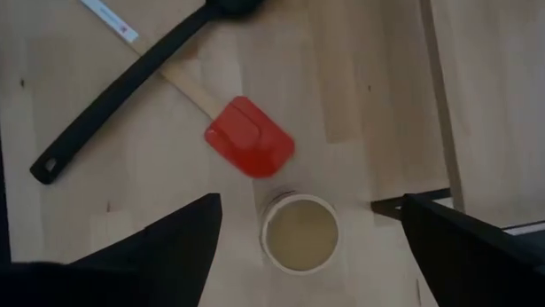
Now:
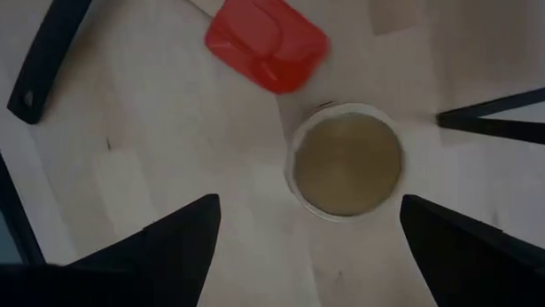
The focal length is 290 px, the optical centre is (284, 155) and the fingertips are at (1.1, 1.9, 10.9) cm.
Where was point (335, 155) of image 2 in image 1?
[295, 227]
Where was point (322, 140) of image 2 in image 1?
[287, 217]
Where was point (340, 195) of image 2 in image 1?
[297, 255]
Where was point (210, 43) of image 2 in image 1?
[208, 137]
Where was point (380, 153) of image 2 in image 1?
[323, 228]
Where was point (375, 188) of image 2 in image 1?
[320, 252]
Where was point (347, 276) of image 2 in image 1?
out of view
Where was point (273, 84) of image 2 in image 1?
[252, 171]
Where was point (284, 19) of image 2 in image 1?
[264, 126]
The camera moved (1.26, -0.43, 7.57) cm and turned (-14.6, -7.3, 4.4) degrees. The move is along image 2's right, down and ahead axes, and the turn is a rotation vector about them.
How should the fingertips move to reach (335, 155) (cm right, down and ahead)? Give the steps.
Same point in image 1: (295, 227)
Lens distortion: small
Without the rotation = (295, 227) rotated by (14.6, 7.3, -4.4) degrees = (334, 150)
Shift in y = 150 - 155 = -5 px, too small to triangulate
Depth ≈ 14.2 cm
Right of the camera = (x - centre x) * depth / focal length = (335 - 284) * 14.2 / 290 = 2.5 cm
Down from the camera = (y - centre y) * depth / focal length = (155 - 155) * 14.2 / 290 = 0.0 cm
Offset = (right, down, depth) - fingertips = (2.5, 0.0, 14.2) - (1.1, 1.9, 10.9) = (1.4, -1.9, 3.3) cm
Would closing now pinch that exact spot? no
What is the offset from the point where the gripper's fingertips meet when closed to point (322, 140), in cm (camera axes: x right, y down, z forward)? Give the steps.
Same point in image 1: (287, 217)
Lens distortion: small
Without the rotation = (287, 217) rotated by (14.6, 7.3, -4.4) degrees = (326, 141)
Shift in x = 326 - 322 = 4 px, too small to triangulate
Depth ≈ 14.1 cm
Right of the camera = (x - centre x) * depth / focal length = (322 - 284) * 14.1 / 290 = 1.8 cm
Down from the camera = (y - centre y) * depth / focal length = (140 - 155) * 14.1 / 290 = -0.7 cm
Offset = (right, down, depth) - fingertips = (1.8, -0.7, 14.1) - (1.1, 1.9, 10.9) = (0.7, -2.6, 3.2) cm
Would closing now pinch that exact spot? no
